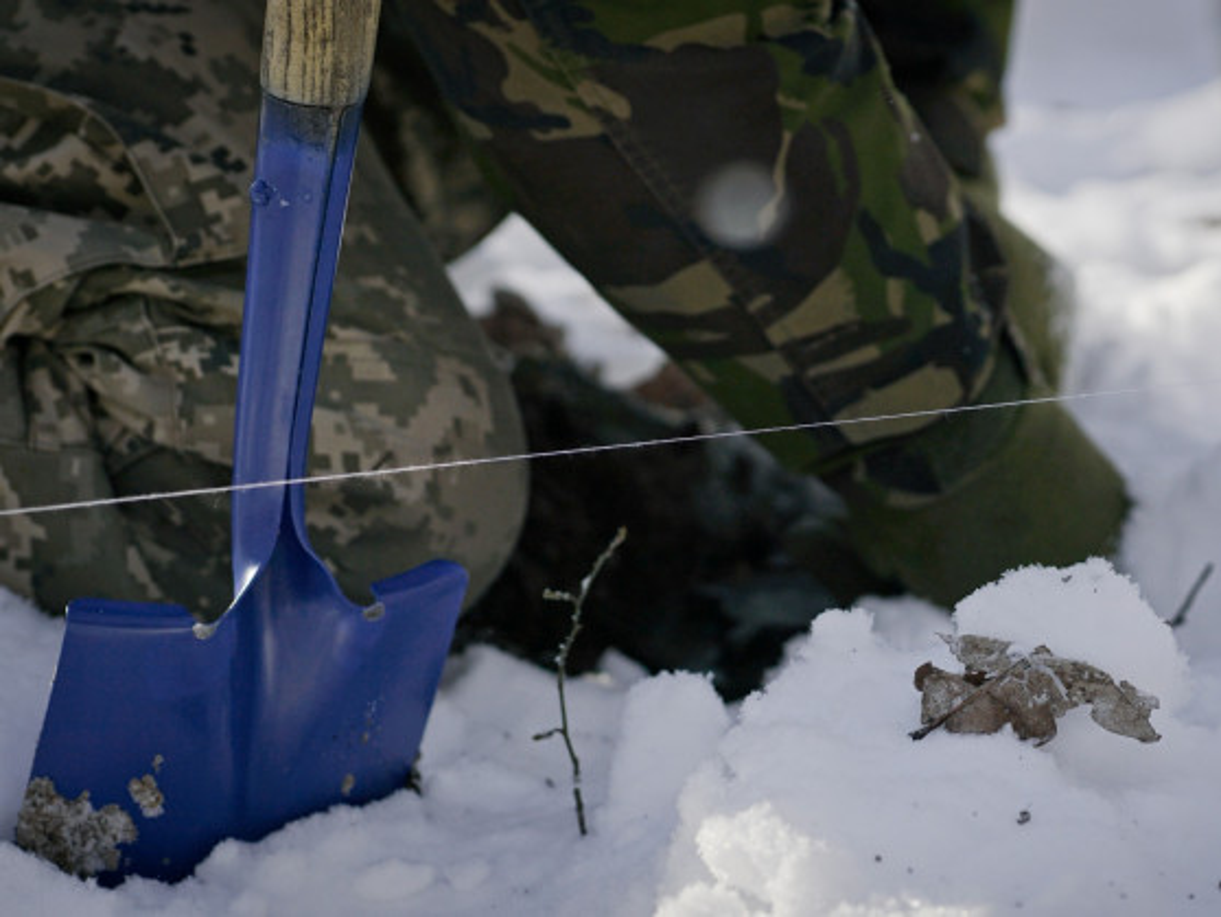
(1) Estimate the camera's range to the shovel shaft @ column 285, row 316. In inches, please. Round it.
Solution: ~34 inches.
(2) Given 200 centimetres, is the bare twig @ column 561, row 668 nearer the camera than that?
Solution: Yes.
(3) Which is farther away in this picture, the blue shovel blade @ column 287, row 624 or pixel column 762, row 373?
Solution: Pixel column 762, row 373.
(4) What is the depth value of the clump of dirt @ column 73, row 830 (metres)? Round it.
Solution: ~0.82 metres.
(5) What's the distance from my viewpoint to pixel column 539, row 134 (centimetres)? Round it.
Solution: ~97 centimetres.
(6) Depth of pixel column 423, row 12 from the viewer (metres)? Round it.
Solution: ~0.97 metres.
